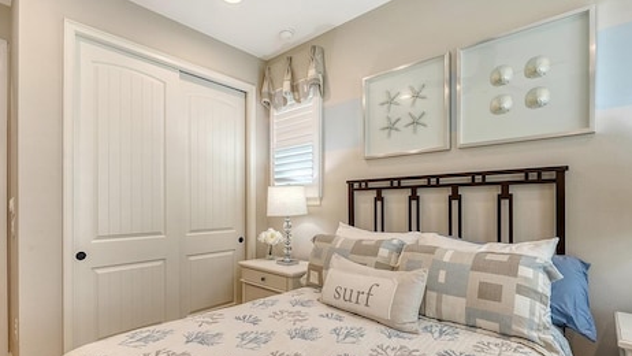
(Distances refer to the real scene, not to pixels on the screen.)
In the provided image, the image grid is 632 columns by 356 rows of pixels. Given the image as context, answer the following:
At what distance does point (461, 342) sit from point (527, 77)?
147cm

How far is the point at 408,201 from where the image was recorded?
2337 millimetres

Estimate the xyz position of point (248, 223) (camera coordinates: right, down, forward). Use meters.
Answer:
(-0.67, 0.46, 3.22)

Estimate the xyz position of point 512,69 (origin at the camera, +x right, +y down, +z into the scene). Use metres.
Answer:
(1.09, -0.60, 1.98)

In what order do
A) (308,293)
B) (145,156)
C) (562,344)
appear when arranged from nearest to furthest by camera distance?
1. (562,344)
2. (308,293)
3. (145,156)

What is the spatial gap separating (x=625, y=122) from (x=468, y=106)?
0.72 m

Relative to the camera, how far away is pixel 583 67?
5.86ft

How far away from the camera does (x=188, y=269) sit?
2.71m

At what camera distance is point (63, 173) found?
80.1 inches

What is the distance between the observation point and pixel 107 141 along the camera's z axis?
2283 mm

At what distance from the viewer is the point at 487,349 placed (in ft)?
4.10

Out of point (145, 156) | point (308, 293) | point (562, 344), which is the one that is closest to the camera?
point (562, 344)

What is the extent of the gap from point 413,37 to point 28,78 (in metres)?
2.45

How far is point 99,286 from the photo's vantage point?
217 centimetres

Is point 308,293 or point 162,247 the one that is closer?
point 308,293

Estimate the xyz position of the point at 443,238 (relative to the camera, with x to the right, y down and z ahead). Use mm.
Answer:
(703, 346, 1874)

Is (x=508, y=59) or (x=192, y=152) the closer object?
(x=508, y=59)

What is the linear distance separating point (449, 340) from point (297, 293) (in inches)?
36.7

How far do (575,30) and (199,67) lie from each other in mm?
2530

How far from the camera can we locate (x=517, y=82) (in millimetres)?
1967

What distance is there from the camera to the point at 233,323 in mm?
1495

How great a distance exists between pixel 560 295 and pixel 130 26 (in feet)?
10.1

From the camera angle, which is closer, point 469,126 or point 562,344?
point 562,344
